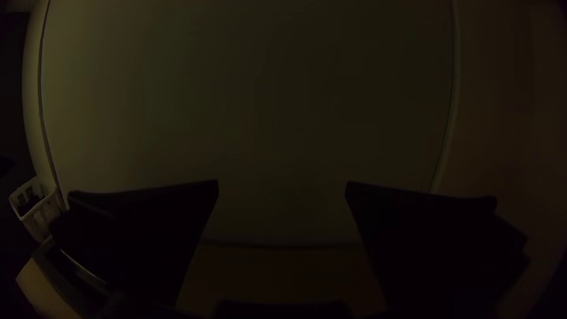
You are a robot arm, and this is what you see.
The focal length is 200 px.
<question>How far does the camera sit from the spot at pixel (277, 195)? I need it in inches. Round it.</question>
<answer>22 inches</answer>
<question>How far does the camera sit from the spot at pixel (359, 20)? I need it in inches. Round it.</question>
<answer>17 inches</answer>
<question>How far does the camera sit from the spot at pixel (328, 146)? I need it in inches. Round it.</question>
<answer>20 inches</answer>
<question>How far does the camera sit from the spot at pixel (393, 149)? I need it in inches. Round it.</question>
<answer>20 inches</answer>
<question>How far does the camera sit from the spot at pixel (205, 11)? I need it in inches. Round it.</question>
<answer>16 inches</answer>
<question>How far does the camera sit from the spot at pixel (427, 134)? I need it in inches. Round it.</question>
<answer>20 inches</answer>
